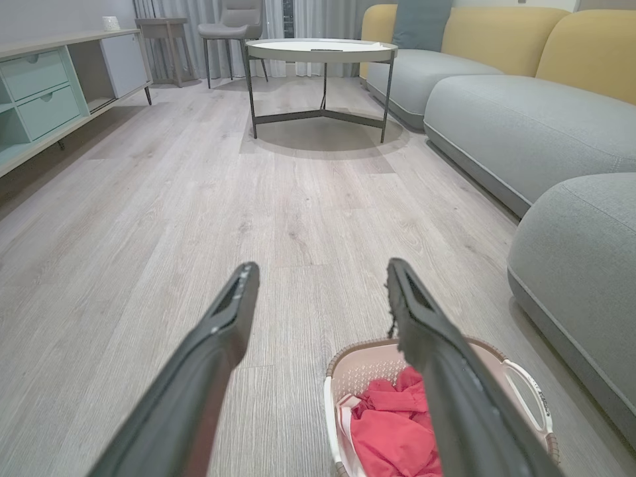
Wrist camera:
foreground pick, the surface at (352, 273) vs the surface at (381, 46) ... the surface at (352, 273)
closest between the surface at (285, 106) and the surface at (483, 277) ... the surface at (483, 277)
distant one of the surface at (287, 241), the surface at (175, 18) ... the surface at (175, 18)
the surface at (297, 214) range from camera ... 114.3 centimetres
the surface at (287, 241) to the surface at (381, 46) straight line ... 131.8 centimetres
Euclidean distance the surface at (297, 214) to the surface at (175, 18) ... 277.7 centimetres
